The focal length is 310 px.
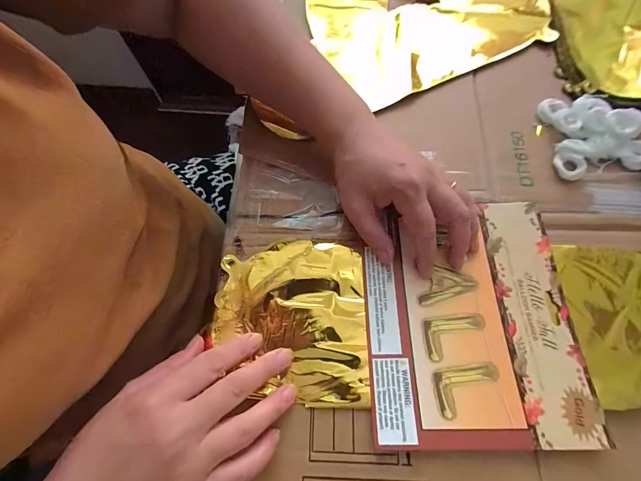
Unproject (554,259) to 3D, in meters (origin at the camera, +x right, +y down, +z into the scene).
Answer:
(0.207, 0.016, 0.273)

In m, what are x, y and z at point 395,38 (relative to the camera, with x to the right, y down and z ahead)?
(0.093, -0.252, 0.385)

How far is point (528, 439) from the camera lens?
0.217 metres

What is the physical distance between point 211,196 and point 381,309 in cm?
33.5

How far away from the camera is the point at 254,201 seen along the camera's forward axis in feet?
0.992

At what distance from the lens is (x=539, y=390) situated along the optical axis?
23.0 centimetres

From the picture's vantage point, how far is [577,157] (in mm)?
307

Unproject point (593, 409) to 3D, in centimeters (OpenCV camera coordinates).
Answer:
(19.8, 12.3, 22.4)

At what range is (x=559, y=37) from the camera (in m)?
0.370

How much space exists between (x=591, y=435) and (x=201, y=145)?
60.4 centimetres

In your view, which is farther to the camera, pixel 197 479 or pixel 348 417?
pixel 348 417

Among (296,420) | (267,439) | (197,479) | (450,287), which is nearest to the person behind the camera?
(197,479)

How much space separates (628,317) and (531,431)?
0.131m

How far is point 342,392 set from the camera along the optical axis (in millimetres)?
236

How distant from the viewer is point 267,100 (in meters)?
0.298

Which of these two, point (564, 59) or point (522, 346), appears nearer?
point (522, 346)

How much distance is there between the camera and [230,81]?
30.3cm

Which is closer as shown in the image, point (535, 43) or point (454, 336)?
point (454, 336)

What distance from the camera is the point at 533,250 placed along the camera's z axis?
10.80 inches

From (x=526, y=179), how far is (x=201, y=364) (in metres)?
0.334

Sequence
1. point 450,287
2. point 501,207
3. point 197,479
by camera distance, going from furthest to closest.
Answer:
1. point 501,207
2. point 450,287
3. point 197,479

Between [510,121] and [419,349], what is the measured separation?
0.872ft

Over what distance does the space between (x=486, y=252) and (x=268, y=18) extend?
0.274 m
